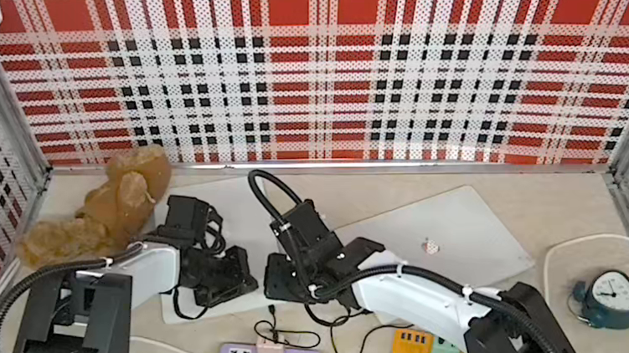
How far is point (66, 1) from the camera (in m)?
0.987
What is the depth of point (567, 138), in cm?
123.5
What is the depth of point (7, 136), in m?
1.150
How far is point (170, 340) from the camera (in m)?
0.990
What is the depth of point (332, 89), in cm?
115.7
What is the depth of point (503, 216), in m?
1.141
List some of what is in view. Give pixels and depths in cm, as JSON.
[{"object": "white cable of orange strip", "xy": [601, 235], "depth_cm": 112.1}, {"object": "teal alarm clock", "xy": [610, 298], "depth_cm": 98.7}]
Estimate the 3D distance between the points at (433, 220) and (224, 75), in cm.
46.6
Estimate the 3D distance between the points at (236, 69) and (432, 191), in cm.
43.6
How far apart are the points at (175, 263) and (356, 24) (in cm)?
53.7
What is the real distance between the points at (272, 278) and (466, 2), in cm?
55.6
